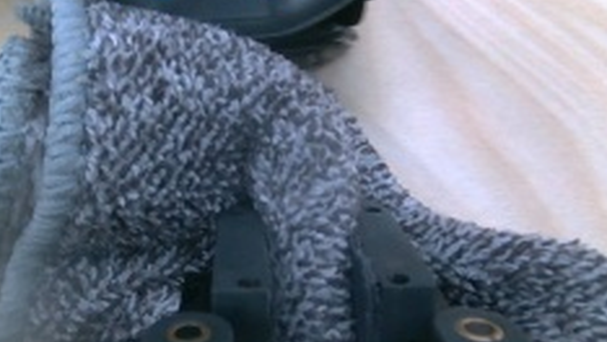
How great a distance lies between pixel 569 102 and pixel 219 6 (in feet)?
0.305

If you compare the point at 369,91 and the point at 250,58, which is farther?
the point at 369,91

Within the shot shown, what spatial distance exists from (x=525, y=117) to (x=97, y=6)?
10.2 centimetres

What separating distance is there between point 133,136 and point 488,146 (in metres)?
0.088

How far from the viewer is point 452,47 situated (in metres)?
0.148

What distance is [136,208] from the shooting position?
0.277 feet

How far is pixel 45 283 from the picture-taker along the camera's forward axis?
8.4cm

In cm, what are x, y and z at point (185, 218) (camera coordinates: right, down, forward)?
(-1.9, 0.8, 8.8)

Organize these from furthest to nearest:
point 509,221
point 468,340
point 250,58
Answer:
point 509,221 > point 250,58 > point 468,340

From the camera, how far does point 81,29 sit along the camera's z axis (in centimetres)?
8.4

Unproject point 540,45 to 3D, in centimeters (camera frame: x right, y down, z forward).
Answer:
(5.9, -3.1, 15.0)

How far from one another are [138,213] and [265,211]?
0.064ft

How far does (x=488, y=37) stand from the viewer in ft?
0.494

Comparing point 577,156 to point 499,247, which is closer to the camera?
point 499,247

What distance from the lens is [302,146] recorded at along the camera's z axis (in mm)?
91

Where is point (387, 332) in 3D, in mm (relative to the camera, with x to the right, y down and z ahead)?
(11, 21, 73)

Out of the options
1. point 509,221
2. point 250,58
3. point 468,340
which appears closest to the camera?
point 468,340

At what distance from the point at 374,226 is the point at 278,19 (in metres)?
0.041

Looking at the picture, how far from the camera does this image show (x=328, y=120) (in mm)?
94

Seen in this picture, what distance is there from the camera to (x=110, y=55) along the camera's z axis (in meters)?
0.084

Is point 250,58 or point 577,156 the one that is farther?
point 577,156

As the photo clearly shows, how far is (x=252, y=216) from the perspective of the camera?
0.291ft
